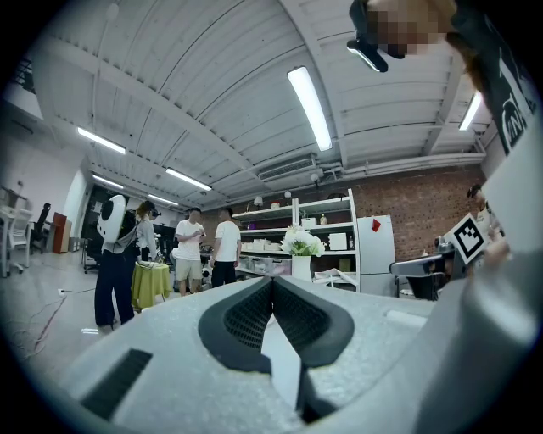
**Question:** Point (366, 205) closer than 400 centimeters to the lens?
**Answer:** Yep.

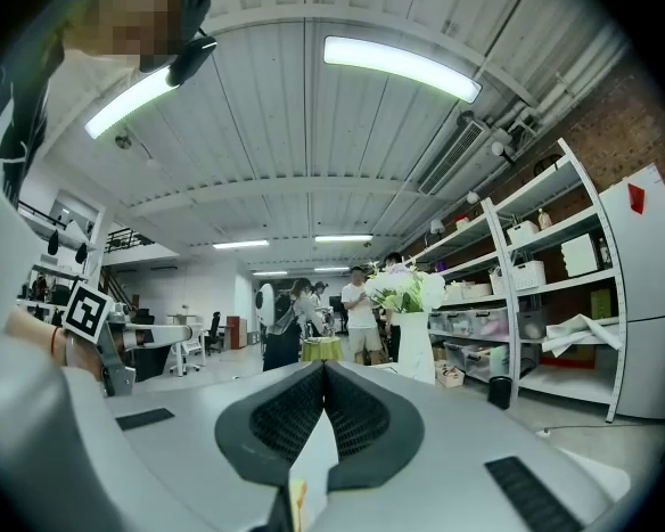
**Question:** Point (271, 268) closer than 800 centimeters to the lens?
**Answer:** Yep.

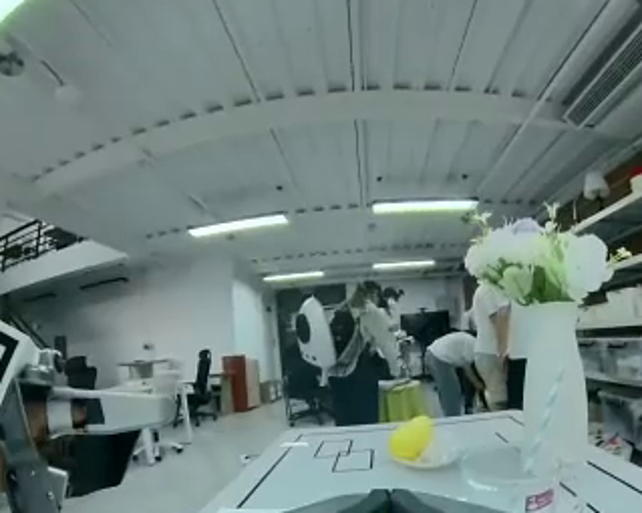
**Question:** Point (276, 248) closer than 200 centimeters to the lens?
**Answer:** Nope.

